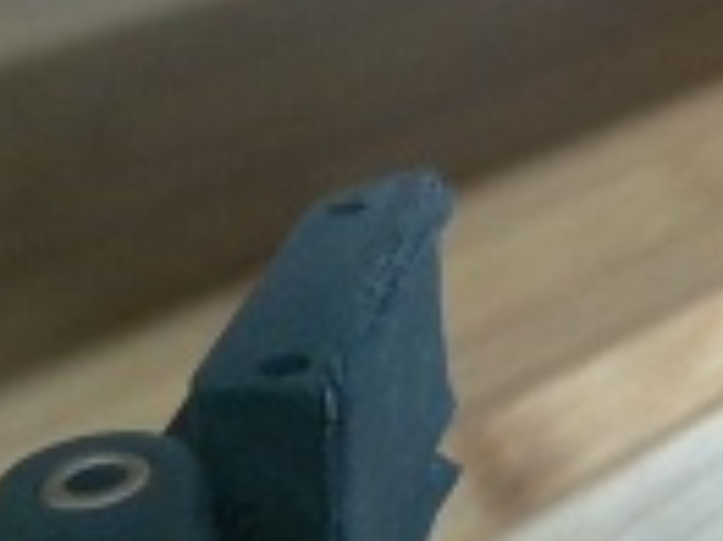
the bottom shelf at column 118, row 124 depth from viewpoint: 29.8 cm
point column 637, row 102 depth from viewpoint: 30.0 cm
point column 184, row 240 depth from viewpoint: 27.3 cm
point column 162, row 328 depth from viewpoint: 25.8 cm
